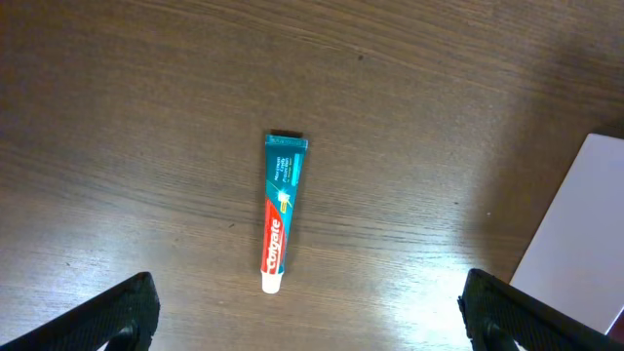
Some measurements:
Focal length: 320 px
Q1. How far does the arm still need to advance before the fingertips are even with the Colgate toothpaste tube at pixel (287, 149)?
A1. approx. 17.4 cm

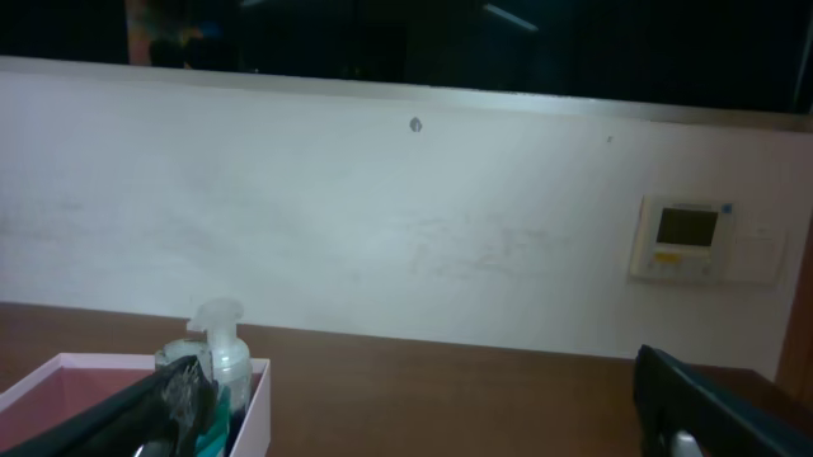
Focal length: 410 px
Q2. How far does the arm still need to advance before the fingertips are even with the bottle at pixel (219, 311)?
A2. approx. 20.0 cm

